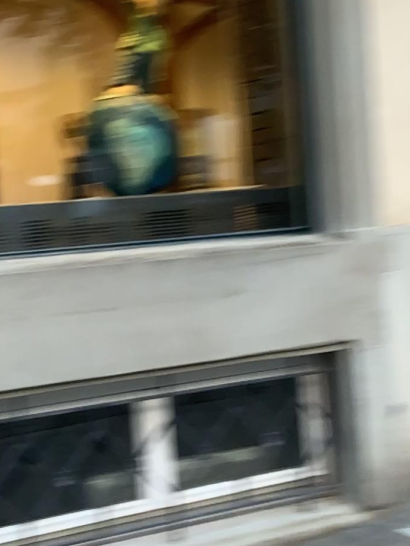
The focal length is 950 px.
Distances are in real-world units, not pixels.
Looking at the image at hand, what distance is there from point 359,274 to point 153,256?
30.8 inches

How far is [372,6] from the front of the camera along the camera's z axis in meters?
3.46

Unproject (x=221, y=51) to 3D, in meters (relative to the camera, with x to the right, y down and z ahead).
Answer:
(0.06, -0.87, 3.70)

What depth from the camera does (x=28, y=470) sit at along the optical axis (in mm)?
3026

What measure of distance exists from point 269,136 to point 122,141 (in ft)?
2.20

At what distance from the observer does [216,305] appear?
10.6 feet

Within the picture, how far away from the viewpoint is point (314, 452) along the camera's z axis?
3558mm

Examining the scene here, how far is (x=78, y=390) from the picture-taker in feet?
9.99

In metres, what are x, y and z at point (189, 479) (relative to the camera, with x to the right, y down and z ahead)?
(-0.06, 0.72, 3.39)

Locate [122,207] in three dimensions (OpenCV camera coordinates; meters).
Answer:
(-0.30, -0.24, 3.43)

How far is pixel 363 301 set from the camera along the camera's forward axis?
11.4 feet

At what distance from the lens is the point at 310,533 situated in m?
3.43

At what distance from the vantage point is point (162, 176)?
3.60 metres

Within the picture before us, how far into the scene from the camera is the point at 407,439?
11.8ft
